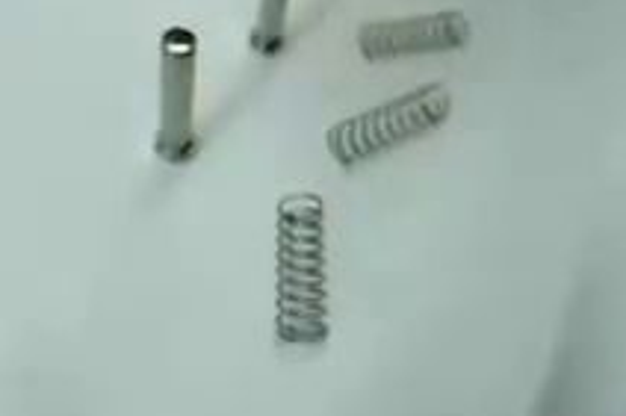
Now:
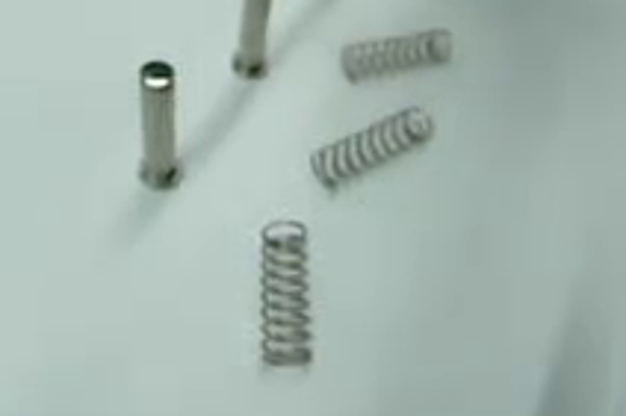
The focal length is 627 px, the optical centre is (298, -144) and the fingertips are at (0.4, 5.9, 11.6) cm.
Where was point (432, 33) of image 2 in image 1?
[448, 15]
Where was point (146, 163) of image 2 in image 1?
[162, 135]
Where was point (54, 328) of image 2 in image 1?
[66, 301]
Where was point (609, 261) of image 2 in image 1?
[620, 242]
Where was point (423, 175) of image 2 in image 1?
[439, 153]
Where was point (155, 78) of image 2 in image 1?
[176, 43]
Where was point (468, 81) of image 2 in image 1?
[483, 62]
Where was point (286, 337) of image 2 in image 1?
[301, 312]
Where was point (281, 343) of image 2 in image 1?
[296, 319]
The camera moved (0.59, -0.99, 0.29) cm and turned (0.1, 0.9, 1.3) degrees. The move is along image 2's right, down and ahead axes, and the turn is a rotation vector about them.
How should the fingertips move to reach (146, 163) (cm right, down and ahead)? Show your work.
In image 1: (162, 135)
Lens distortion: too large to triangulate
Depth by eye ≈ 20.8 cm
Right of the camera ≈ -5.7 cm
Down from the camera ≈ 11.4 cm
Offset = (right, down, depth) - fingertips = (-5.7, 11.4, 20.8) - (0.4, 5.9, 11.6) = (-6.1, 5.5, 9.2) cm
Would closing now pinch that exact spot? no
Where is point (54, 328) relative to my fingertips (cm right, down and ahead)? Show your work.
In image 1: (66, 301)
Lens distortion: too large to triangulate
Depth by eye ≈ 14.9 cm
Right of the camera ≈ -7.9 cm
Down from the camera ≈ 15.4 cm
Offset = (right, down, depth) - fingertips = (-7.9, 15.4, 14.9) - (0.4, 5.9, 11.6) = (-8.3, 9.5, 3.3) cm
Would closing now pinch that exact spot? no
